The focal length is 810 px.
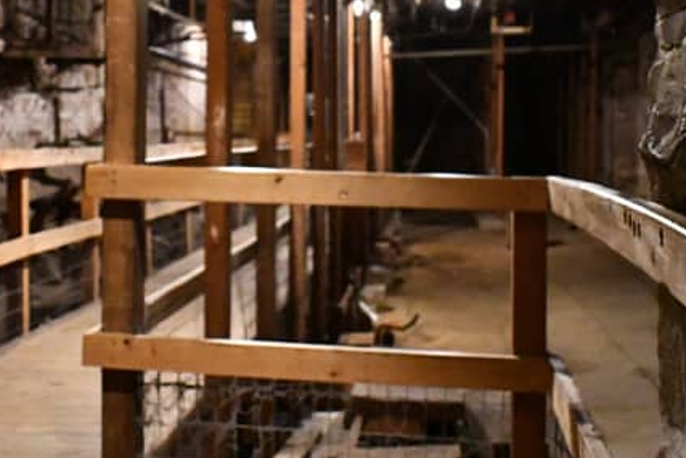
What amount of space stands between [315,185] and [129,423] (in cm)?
97

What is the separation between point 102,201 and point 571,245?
8976mm

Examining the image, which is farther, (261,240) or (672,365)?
(261,240)

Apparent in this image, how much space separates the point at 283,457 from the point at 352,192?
2318 mm

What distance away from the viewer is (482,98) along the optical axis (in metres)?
17.3

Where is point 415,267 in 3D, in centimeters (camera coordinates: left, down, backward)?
(-87, 43, -998)

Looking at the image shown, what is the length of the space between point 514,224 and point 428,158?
16.8m

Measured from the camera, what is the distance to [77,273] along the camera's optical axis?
1062 centimetres

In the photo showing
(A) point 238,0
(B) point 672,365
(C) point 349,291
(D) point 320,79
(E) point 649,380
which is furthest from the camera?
(A) point 238,0

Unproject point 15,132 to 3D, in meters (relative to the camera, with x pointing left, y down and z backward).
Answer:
(3.96, -1.18, -9.77)

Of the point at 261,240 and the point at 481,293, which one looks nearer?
the point at 261,240

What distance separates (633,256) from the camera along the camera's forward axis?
1.54 metres

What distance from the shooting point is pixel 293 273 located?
6357 mm

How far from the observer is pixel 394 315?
22.9 feet

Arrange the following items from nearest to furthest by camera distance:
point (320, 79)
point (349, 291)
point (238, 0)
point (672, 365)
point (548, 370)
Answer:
1. point (672, 365)
2. point (548, 370)
3. point (320, 79)
4. point (349, 291)
5. point (238, 0)

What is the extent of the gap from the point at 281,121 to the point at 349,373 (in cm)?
1669

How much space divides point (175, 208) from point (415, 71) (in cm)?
1214

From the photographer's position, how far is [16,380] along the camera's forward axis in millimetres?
4244

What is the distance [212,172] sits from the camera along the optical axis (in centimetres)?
246

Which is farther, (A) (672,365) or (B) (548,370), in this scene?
(B) (548,370)

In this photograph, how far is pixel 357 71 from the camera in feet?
36.1

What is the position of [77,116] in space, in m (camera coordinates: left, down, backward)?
(3.62, -1.55, -11.00)

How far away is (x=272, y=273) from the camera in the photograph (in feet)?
17.4
